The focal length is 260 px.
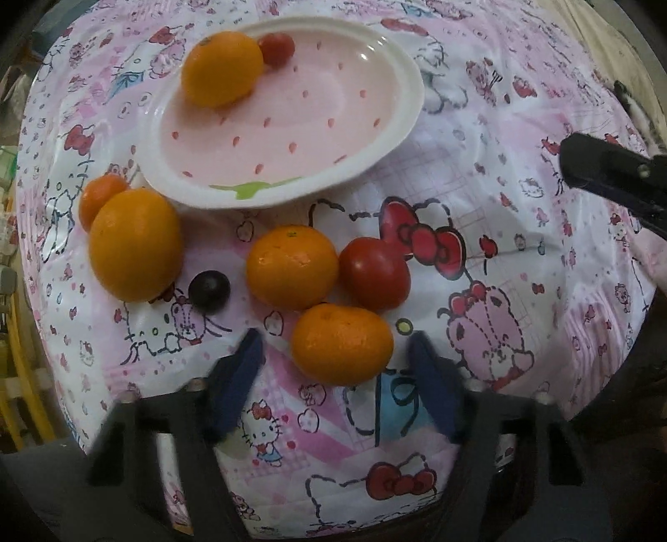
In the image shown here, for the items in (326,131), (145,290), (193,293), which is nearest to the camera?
(145,290)

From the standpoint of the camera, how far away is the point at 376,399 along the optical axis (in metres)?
0.118

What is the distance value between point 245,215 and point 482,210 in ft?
0.460

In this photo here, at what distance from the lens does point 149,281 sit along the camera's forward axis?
4.13 inches

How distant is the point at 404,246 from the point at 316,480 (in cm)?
14.2

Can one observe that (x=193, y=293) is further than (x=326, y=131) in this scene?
No

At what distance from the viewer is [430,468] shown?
0.348 feet

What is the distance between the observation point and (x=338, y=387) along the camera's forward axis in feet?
0.399

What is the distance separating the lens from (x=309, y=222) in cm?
14.1

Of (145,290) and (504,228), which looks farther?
(504,228)

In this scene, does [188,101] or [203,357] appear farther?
[188,101]

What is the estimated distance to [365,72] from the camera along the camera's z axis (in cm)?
15.3

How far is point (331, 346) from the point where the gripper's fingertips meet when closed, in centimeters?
3.4

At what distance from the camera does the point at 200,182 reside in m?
0.127

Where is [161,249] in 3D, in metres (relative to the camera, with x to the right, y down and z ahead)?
(-0.085, -0.009, 0.105)

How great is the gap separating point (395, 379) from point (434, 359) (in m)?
0.037

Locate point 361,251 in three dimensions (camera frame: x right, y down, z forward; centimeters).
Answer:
(1.2, -0.8, 12.2)

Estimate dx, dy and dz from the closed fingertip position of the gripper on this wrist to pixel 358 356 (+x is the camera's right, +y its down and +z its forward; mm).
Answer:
(9, 0, -33)

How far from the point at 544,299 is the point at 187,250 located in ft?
0.716

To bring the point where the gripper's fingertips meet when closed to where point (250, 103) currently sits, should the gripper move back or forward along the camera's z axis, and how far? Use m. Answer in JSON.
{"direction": "forward", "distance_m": 0.024}

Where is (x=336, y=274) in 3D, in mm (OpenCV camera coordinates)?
(1, 3, 121)

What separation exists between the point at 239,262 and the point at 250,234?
0.017 m

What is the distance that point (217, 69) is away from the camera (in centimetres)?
11.6

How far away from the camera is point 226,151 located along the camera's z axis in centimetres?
14.7

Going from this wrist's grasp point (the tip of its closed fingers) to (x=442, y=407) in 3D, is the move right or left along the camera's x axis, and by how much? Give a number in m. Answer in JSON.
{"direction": "right", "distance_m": 0.038}

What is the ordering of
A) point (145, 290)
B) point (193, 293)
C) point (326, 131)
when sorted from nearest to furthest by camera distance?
1. point (145, 290)
2. point (193, 293)
3. point (326, 131)

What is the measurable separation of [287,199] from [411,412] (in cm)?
12.1
